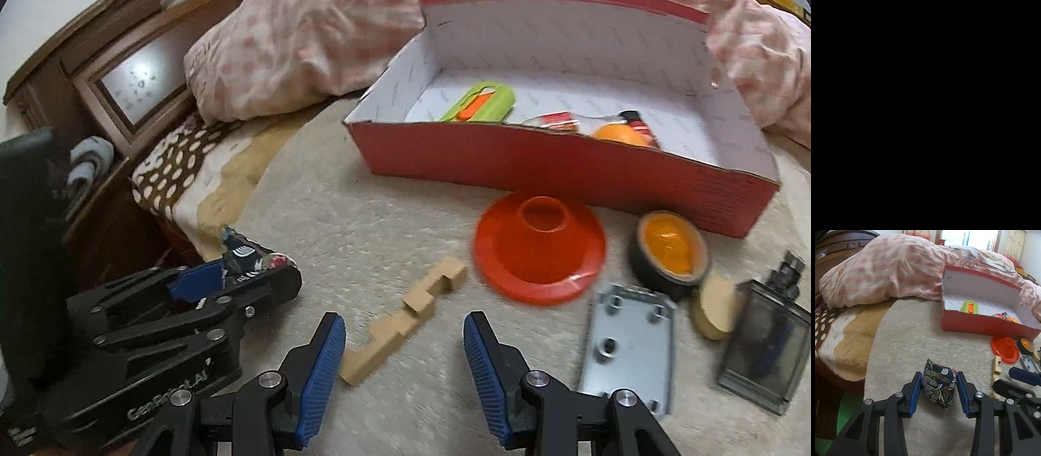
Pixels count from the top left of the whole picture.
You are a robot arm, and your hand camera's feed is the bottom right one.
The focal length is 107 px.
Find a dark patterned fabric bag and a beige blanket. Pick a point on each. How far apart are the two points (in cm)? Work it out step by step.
Dark patterned fabric bag: at (939, 386), depth ≈ 9.3 cm
Beige blanket: at (910, 338), depth ≈ 18.1 cm
Offset across the image ≈ 7.2 cm
Depth offset = 18.1 - 9.3 = 8.8 cm
Straight-line distance = √(offset across the image² + depth offset²) = √(7.2² + 8.8²) = 11.4 cm
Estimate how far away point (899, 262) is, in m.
0.203
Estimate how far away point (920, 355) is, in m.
0.160
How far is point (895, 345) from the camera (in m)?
0.168
